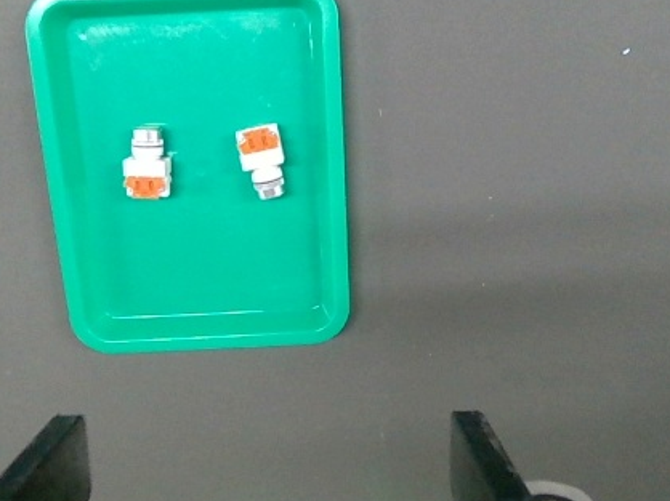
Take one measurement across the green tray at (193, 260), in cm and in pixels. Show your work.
Real span ~ 26.4 cm
Edge pixels: (47, 172), (345, 157)
Span in pixels = sqrt((345 - 47)**2 + (172 - 157)**2) = 298 px
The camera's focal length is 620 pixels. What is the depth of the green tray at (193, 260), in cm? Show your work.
Depth = focal length * real span / span in pixels = 620 * 26.4 / 298 = 54.9 cm
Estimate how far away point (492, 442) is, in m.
0.133
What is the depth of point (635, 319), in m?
0.619
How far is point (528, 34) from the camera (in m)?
0.551
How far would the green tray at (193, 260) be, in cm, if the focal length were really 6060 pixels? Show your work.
Depth = focal length * real span / span in pixels = 6060 * 26.4 / 298 = 536.9 cm
